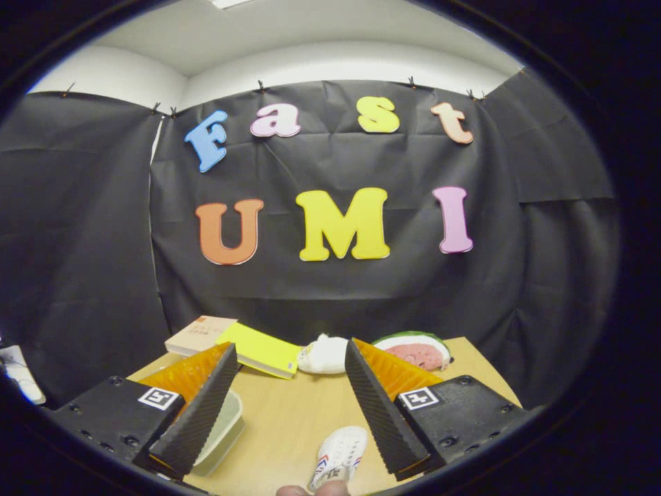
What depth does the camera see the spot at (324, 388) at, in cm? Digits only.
50.4
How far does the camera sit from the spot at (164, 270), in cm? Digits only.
82.2
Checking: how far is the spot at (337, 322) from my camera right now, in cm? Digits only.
80.9
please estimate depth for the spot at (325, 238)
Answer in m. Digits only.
0.811
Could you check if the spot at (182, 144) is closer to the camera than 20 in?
No.
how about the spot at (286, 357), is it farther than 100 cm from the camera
No.
